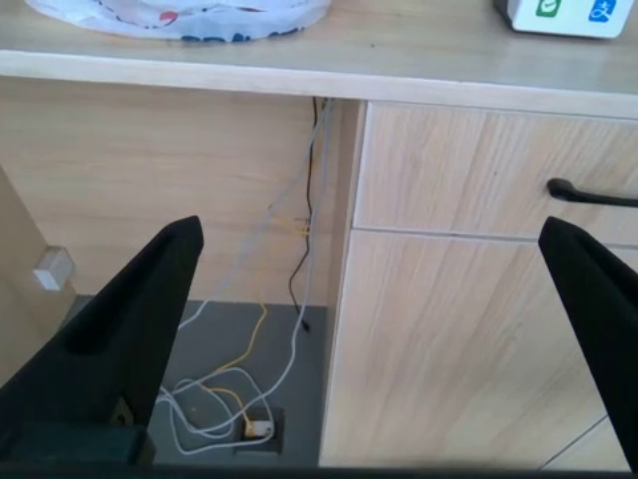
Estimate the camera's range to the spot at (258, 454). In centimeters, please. 108.3
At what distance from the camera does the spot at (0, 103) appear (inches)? 37.3
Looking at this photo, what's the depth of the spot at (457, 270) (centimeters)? 44.7
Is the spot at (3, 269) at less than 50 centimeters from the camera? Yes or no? no
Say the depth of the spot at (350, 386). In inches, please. 25.6
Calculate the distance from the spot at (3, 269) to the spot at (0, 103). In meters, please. 0.378
